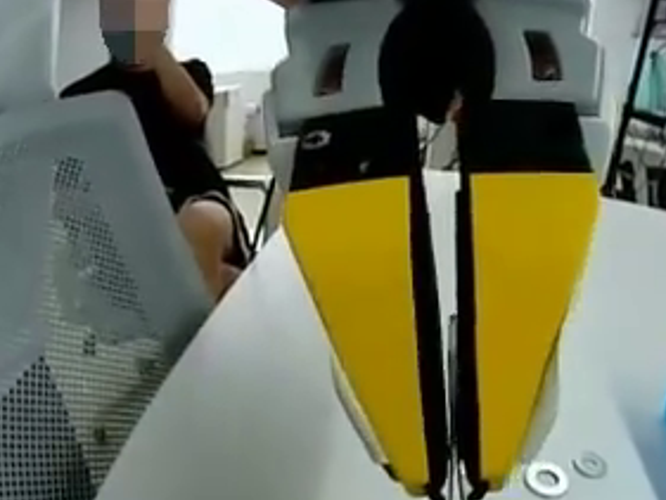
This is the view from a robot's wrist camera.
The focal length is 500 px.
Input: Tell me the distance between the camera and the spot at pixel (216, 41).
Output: Looking through the camera, the spot at pixel (216, 41) is about 428.5 centimeters away.
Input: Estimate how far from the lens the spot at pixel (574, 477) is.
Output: The spot at pixel (574, 477) is at a depth of 17.9 centimeters.
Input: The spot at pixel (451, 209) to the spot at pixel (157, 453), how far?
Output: The real-world distance between the spot at pixel (451, 209) and the spot at pixel (157, 453) is approximately 43.5 centimeters.
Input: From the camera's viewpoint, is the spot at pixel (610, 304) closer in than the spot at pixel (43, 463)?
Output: nope
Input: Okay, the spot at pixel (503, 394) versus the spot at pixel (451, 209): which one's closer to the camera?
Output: Out of the spot at pixel (503, 394) and the spot at pixel (451, 209), closest to the camera is the spot at pixel (503, 394).
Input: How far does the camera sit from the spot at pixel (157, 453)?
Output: Along the camera's viewing axis, the spot at pixel (157, 453) is 19.9 centimeters out.
